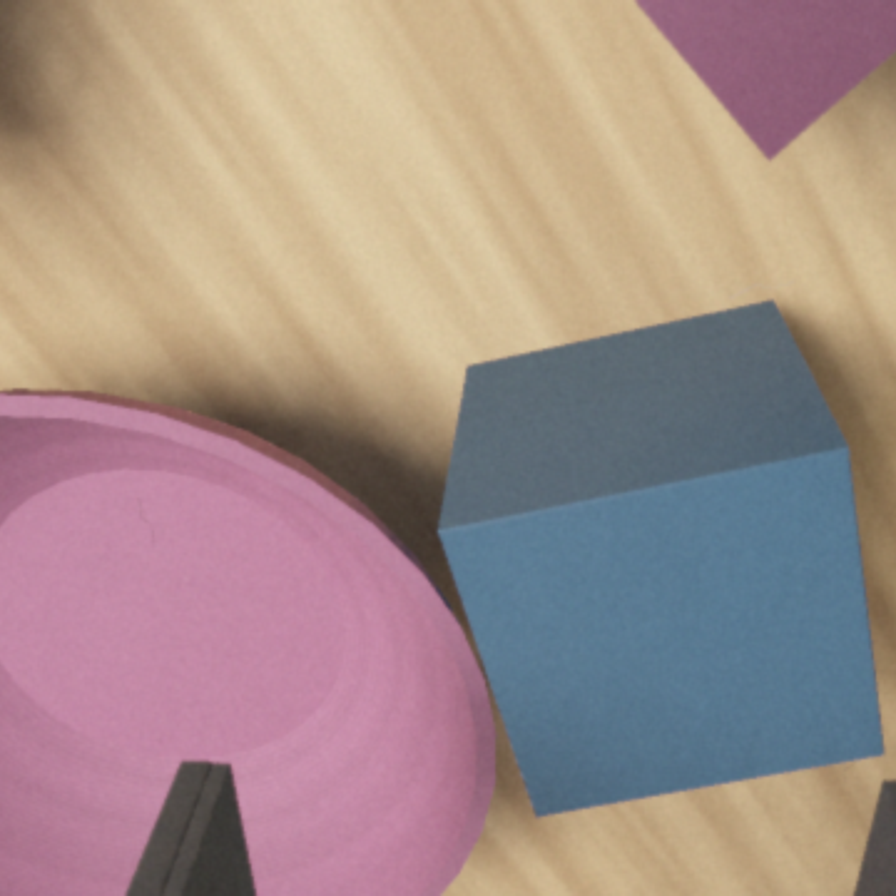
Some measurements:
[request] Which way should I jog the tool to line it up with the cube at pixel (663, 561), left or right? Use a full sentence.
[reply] Relative to the end effector, the cube at pixel (663, 561) falls on the right.
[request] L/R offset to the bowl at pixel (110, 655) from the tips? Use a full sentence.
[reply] The left/right displacement of the bowl at pixel (110, 655) relative to the tool tip is 8.2 cm left.
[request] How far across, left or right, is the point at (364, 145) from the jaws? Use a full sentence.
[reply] Measured left/right from the fingertips, the point at (364, 145) sits 2.9 cm left.
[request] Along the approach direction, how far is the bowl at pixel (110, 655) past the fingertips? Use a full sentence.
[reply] Measured along the approach axis, the fingertips are short of the bowl at pixel (110, 655) by 6.3 cm.
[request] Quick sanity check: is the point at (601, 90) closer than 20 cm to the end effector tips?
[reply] Yes
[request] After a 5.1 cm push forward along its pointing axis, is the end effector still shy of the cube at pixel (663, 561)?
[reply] No
